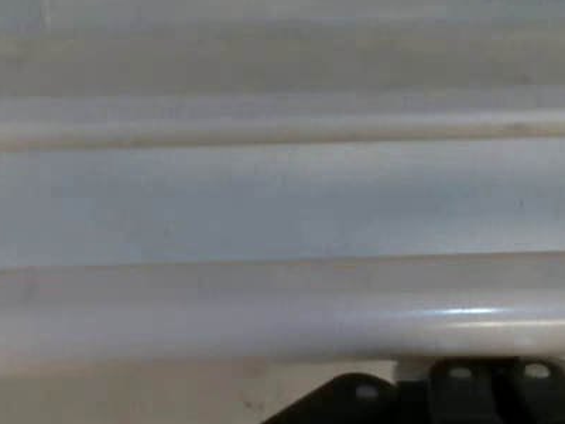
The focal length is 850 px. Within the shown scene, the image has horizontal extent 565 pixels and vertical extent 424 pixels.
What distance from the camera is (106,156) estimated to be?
1.038 ft

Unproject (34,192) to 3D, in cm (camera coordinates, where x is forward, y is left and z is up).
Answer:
(31.2, 8.9, 0.7)

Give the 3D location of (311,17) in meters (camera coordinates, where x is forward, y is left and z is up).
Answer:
(0.339, -0.012, 0.078)

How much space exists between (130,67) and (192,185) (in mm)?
56

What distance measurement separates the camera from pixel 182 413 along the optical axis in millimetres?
281

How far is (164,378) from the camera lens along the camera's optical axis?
28.6 centimetres

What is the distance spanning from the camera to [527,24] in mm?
335

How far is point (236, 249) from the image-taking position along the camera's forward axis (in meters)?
0.303

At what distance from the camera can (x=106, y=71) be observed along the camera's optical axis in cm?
33.0

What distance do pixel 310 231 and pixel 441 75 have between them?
80 mm

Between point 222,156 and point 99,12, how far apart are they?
82 mm

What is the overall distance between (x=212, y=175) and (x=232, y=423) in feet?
0.292

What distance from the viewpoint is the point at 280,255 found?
0.990ft

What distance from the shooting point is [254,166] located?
314 millimetres
